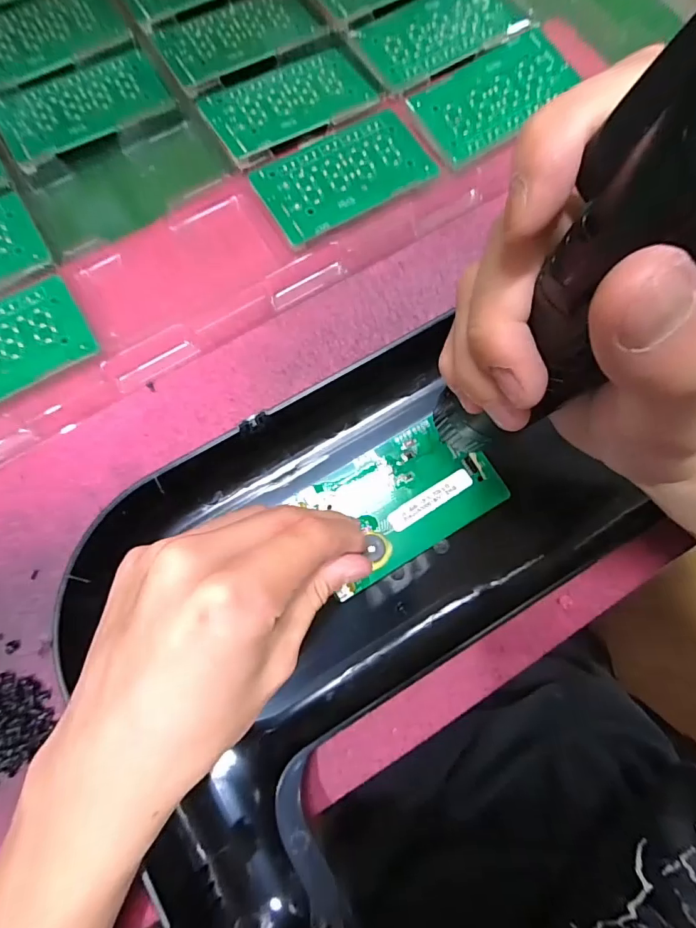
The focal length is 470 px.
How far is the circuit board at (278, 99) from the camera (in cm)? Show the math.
Edges: (214, 132), (357, 71)
Real size ≈ 10.1 cm
Size in the image = √((357 − 214)² + (132 − 71)²) = 155 px
Depth = focal length × real size ÷ size in the image = 470 × 10.1 ÷ 155 = 30.6 cm
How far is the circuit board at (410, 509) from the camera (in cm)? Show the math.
Edges: (337, 594), (509, 490)
Real size ≈ 10.6 cm
Size in the image = √((509 − 337)² + (594 − 490)²) = 201 px
Depth = focal length × real size ÷ size in the image = 470 × 10.6 ÷ 201 = 24.8 cm
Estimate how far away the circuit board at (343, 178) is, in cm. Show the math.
Edges: (270, 211), (418, 140)
Real size ≈ 10.2 cm
Size in the image = √((418 − 270)² + (211 − 140)²) = 164 px
Depth = focal length × real size ÷ size in the image = 470 × 10.2 ÷ 164 = 29.2 cm
